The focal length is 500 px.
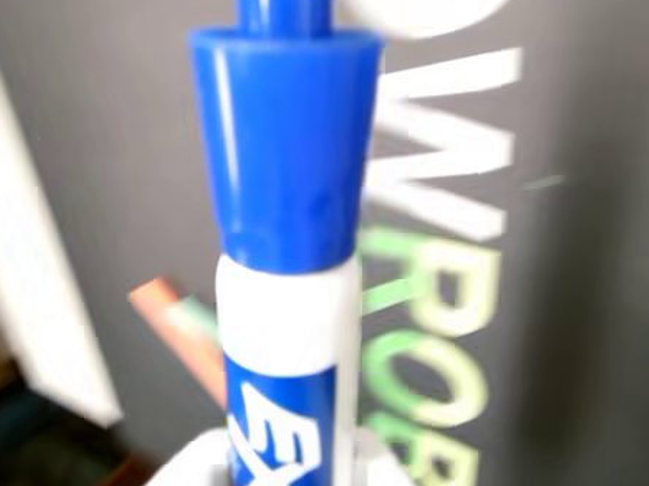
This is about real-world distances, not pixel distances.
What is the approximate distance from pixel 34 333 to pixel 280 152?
1.018 ft

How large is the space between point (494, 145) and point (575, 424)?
3.50 inches

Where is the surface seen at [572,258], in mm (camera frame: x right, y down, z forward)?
(62, 4, 129)

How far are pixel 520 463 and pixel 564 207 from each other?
94 mm

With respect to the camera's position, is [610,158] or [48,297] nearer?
[610,158]

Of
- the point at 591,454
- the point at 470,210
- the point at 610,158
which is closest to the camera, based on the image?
the point at 610,158

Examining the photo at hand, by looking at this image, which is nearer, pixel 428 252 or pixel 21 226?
pixel 428 252

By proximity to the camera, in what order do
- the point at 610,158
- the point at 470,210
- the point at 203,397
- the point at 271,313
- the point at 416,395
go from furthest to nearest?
the point at 203,397 > the point at 416,395 > the point at 470,210 > the point at 610,158 > the point at 271,313

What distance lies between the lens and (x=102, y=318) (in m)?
0.260

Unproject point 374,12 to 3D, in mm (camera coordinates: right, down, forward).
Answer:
(12, -56, 120)

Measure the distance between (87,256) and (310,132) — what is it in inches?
8.31

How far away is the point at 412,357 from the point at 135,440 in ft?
0.719

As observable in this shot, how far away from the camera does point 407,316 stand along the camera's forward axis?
0.164 m

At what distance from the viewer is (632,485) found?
154mm

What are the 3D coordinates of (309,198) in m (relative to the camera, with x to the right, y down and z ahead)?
(-0.002, -0.006, 0.063)

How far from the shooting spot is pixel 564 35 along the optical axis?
105 mm

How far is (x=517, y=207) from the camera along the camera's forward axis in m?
0.129

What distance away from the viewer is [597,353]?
13.9cm

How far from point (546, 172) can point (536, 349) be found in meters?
0.054

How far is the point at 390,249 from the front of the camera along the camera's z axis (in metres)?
0.154

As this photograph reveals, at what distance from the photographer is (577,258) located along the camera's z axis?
128 millimetres

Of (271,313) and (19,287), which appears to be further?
(19,287)

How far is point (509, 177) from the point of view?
12.6 centimetres
